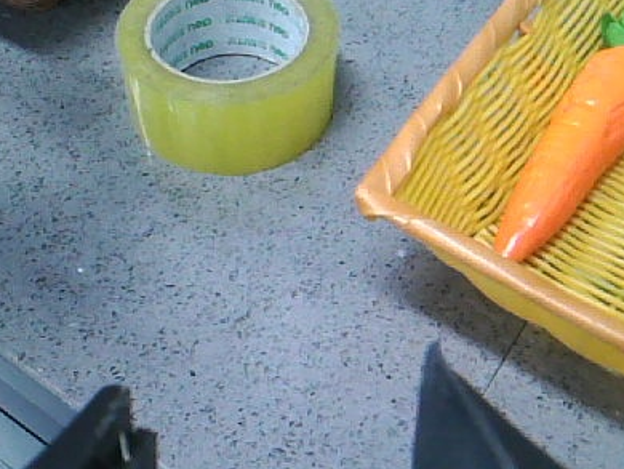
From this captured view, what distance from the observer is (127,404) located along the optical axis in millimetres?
107

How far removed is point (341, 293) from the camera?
352 mm

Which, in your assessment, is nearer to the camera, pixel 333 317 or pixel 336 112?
pixel 333 317

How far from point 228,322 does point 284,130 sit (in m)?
0.100

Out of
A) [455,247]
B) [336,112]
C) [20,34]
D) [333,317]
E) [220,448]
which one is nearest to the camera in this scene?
[455,247]

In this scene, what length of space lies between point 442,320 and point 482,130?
0.086m

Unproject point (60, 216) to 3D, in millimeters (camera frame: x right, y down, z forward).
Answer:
(-122, -8, 374)

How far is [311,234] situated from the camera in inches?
14.65

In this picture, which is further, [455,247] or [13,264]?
[13,264]

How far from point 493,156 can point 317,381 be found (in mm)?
130

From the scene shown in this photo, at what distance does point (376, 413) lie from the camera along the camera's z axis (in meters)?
0.318

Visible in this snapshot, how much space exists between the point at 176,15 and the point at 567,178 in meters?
0.213

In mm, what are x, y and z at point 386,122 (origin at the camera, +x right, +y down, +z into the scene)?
(39, -59, 420)

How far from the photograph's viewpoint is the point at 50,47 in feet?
1.472

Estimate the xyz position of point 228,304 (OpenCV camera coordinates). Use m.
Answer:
(-0.037, 0.031, 0.347)

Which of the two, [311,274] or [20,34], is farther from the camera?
[20,34]

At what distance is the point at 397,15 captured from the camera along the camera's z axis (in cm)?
47.6

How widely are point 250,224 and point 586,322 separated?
16.4cm

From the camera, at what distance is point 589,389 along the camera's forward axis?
328 millimetres

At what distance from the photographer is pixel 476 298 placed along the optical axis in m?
0.352

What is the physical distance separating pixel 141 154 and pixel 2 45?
0.124m

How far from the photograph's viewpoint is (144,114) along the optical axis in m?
0.382

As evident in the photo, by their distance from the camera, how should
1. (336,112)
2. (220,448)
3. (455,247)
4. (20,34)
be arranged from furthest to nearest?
(20,34)
(336,112)
(220,448)
(455,247)
